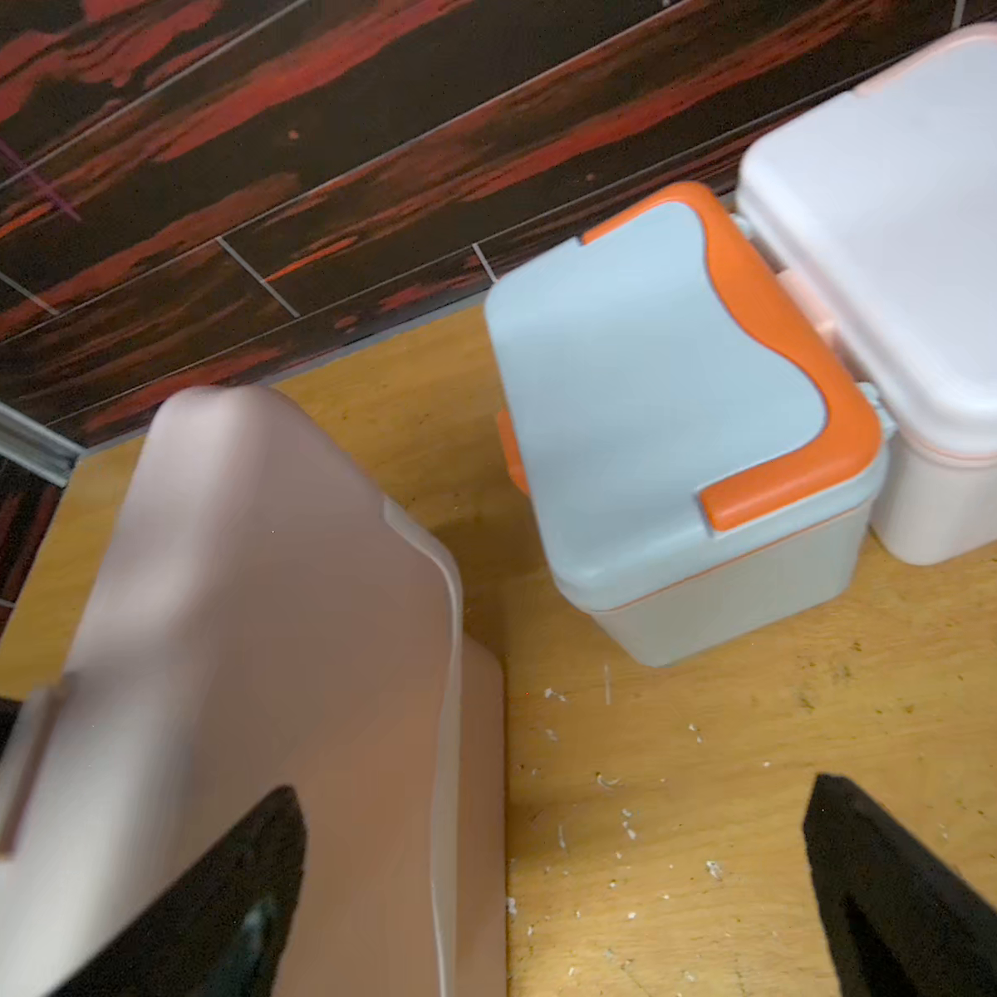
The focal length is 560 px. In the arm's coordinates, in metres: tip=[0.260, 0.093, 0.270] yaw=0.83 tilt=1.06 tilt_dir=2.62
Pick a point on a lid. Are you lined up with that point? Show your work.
Lid: pixel (695, 424)
Going straight down, the gripper lands at: (725, 853)
Error right in the image ≈ 0.028 m (measured parallel to the ground, though from here the point appears left of the landing spot)
Error up in the image ≈ 0.147 m
Image right, in the arm's axes = (cos(yaw), sin(yaw)) = (cos(0.83), sin(0.83)) = (0.675, 0.738)
Image up, in the arm's axes = (-sin(yaw), cos(yaw)) = (-0.738, 0.675)
Move = error right × image right + error up × image up = 0.028 × (0.675, 0.738) + 0.147 × (-0.738, 0.675) = (-0.090, 0.120) m
New position = tip + move = (0.260, 0.093) + (-0.090, 0.120) = (0.170, 0.213) m
Distance to move = √((-0.090)² + 0.120²) = 0.150 m
Lined up (within 0.02 m)? 0.150 ≥ 0.02, so no
